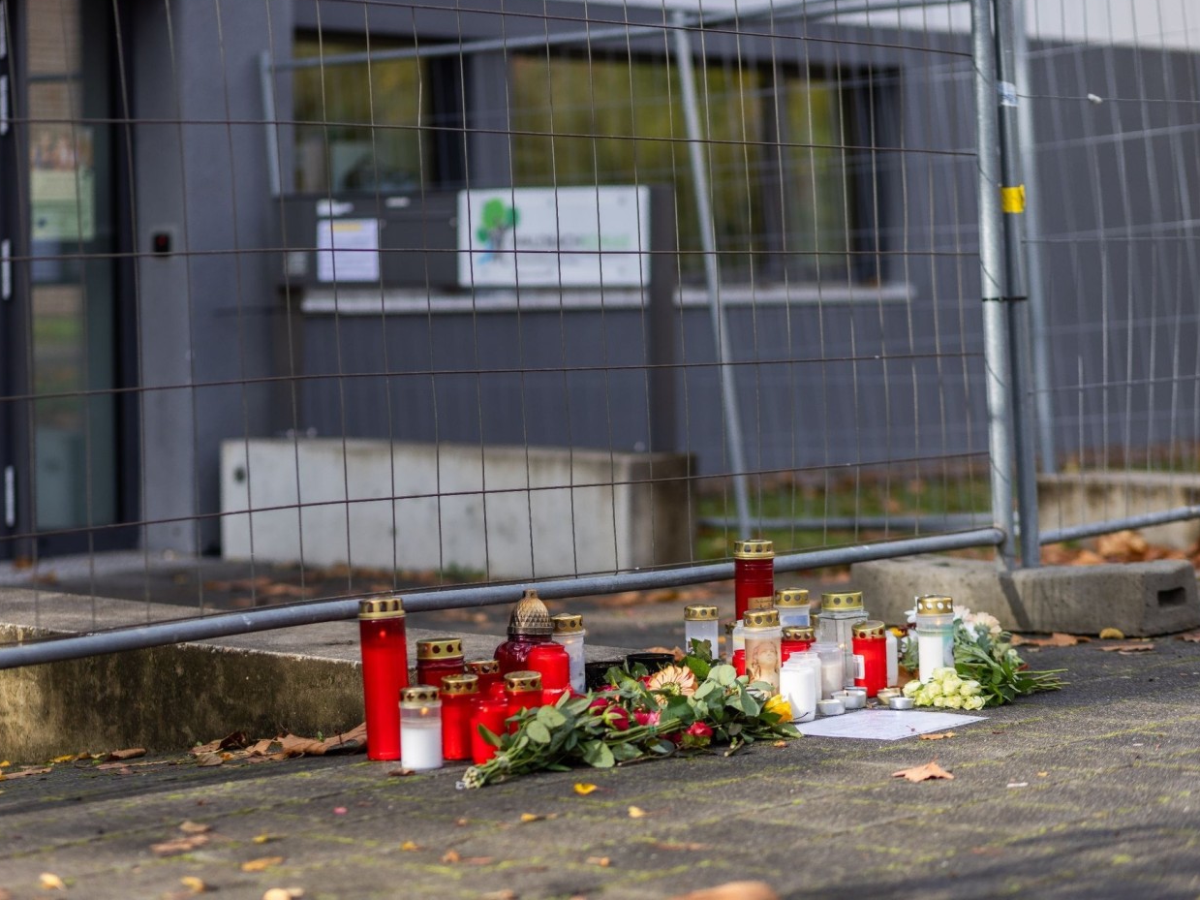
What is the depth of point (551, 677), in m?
4.73
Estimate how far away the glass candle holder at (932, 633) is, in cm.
532.8
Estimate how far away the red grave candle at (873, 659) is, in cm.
535.9
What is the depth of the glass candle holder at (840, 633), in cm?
532.0
